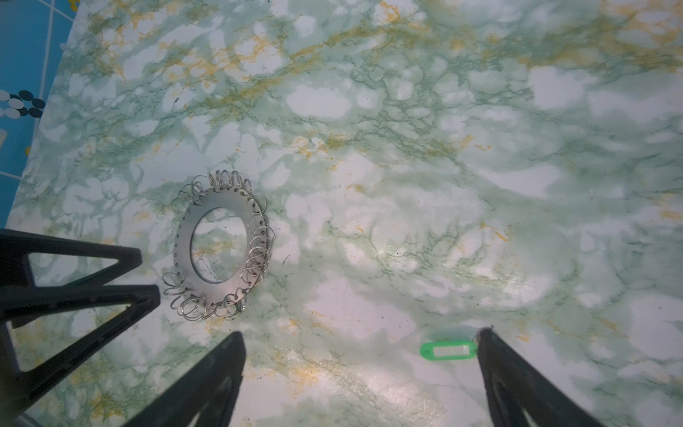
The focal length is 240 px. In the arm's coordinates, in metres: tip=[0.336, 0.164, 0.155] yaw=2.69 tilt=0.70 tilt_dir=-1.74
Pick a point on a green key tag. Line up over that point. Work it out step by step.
Green key tag: at (447, 350)
Spot straight below the gripper: (389, 296)
Offset right in the picture: about 0.049 m
Offset up in the picture: about -0.039 m
Picture right, in the arm's axes = (cos(yaw), sin(yaw)) = (cos(2.69), sin(2.69)) = (-0.900, 0.436)
Picture up, in the arm's axes = (-sin(yaw), cos(yaw)) = (-0.436, -0.900)
Move = offset right * picture right + offset up * picture up = 0.049 * (-0.900, 0.436) + (-0.039) * (-0.436, -0.900) = (-0.027, 0.056) m
Target = tip + move = (0.336, 0.164) + (-0.027, 0.056) = (0.309, 0.220) m
Distance to move = sqrt((-0.027)^2 + 0.056^2) = 0.062 m
Lined up before the move (within 0.02 m)? 0.062 >= 0.02, so no
